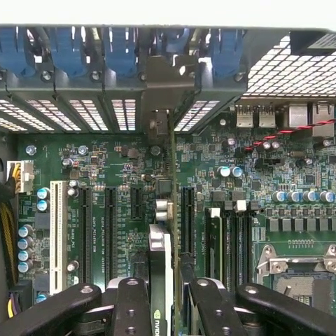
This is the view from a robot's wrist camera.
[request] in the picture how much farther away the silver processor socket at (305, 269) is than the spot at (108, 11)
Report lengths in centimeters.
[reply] 15.8
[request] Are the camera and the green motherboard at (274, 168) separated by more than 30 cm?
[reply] no
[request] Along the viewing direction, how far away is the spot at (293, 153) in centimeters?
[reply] 23.6
